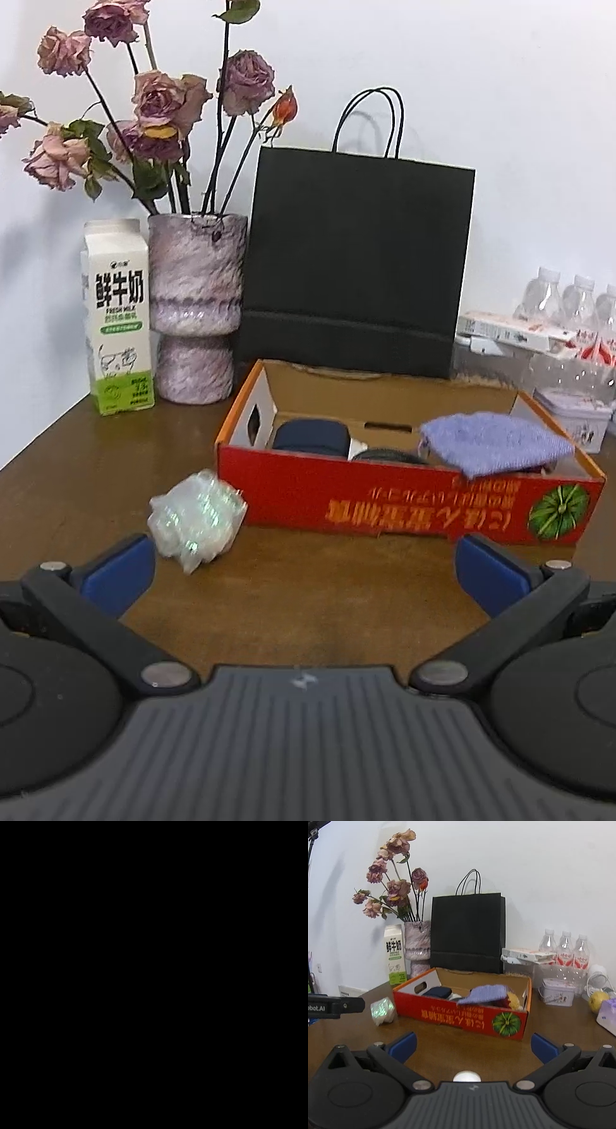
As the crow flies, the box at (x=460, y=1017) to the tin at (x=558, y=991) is 31.0 cm.
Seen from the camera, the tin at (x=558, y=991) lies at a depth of 46.6 cm.
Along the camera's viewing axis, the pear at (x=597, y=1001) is 38.4 cm out.
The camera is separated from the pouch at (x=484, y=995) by 35.3 cm.
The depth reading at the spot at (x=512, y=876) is 54.7 cm.
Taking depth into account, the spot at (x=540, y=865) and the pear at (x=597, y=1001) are 49.3 cm apart.
